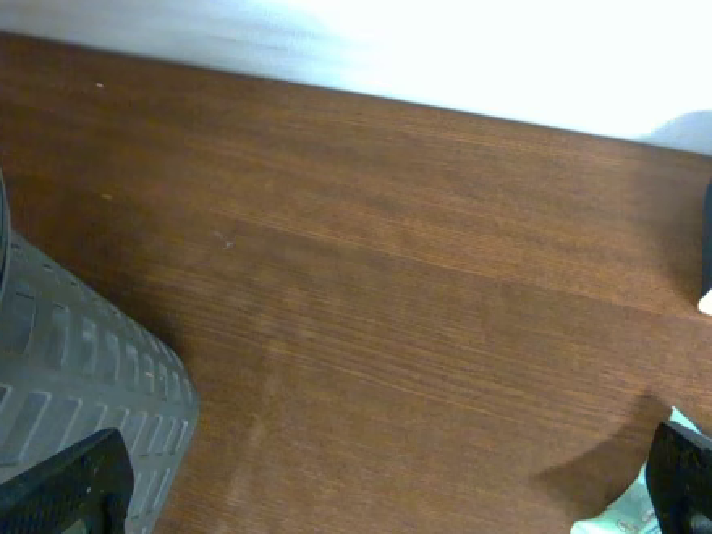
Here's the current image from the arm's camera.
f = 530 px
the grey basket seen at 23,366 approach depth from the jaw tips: 83 millimeters
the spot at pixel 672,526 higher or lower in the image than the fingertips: lower
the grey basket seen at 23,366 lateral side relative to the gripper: left
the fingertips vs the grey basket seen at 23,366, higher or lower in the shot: lower
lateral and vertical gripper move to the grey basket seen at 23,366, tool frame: left 134 millimeters, down 42 millimeters
